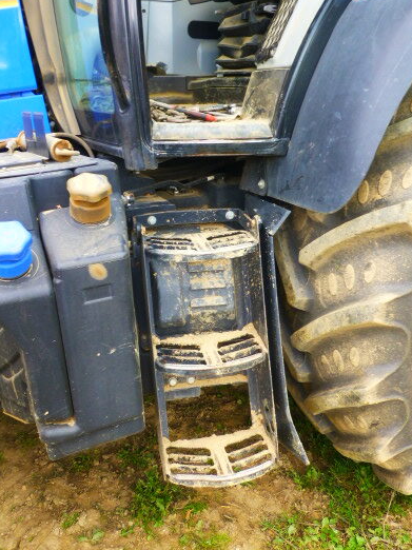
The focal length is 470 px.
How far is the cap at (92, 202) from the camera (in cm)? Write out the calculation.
Edge pixels: (89, 172), (89, 225)
Real size: about 13.0 cm
Apparent size = 225 - 172 = 53 px
Distance = focal length * real size / apparent size = 470 * 13.0 / 53 = 115.3 cm
